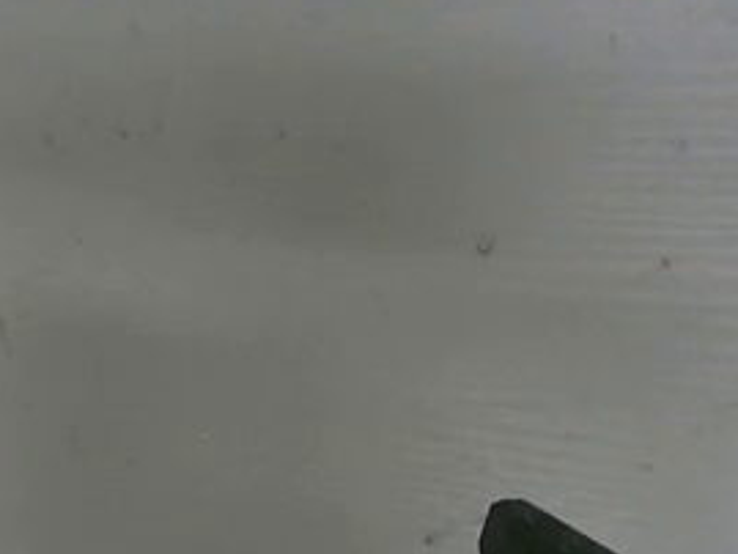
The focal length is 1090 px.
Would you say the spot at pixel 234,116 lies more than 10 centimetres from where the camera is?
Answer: yes
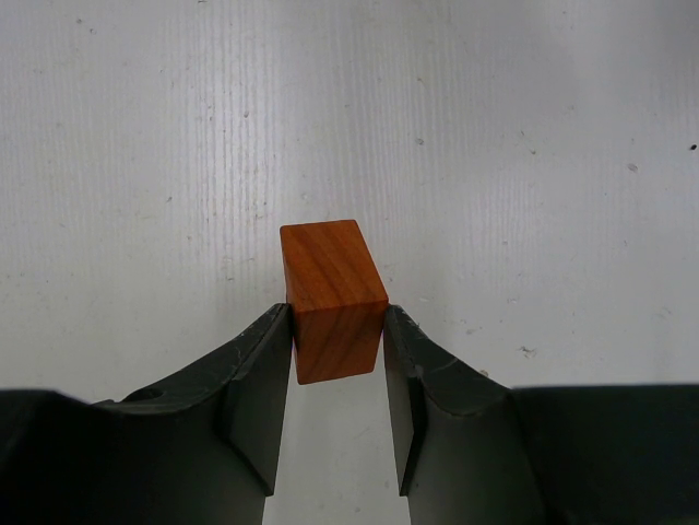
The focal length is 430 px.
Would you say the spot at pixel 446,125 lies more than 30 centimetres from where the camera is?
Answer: no
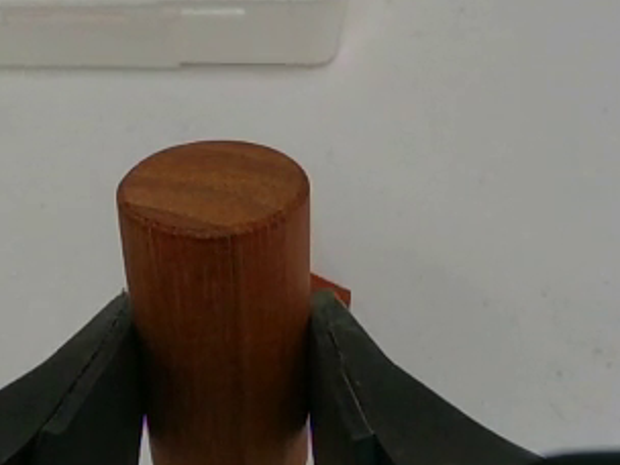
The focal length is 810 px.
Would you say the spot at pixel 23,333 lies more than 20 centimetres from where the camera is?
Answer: yes
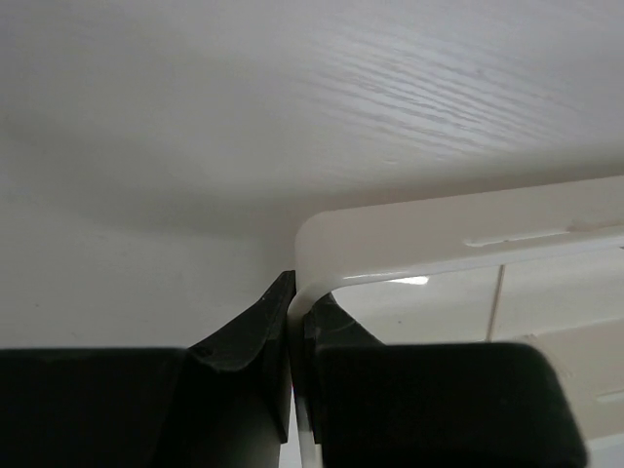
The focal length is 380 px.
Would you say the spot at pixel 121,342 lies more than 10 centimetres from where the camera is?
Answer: yes
